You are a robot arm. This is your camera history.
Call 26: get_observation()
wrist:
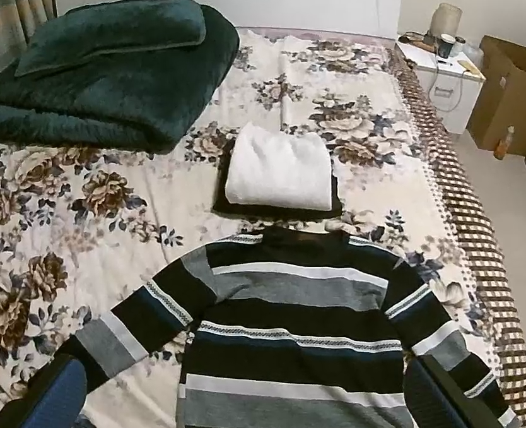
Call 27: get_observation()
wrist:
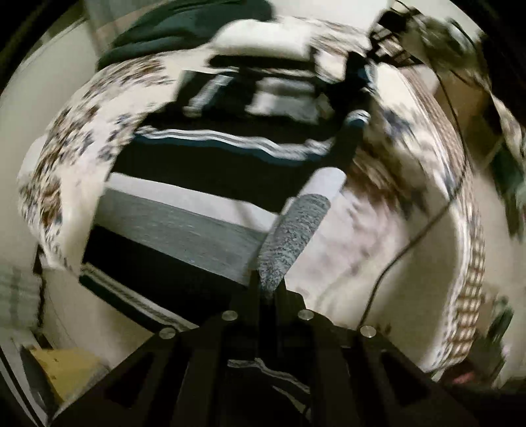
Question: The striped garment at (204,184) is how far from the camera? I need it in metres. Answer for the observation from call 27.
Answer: 0.264m.

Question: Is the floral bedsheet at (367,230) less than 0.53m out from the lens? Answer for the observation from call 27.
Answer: Yep.

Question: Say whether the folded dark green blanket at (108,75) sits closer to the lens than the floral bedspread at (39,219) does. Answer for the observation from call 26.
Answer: Nope.

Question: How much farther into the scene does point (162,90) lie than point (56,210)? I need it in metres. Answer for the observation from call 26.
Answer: 0.150m.

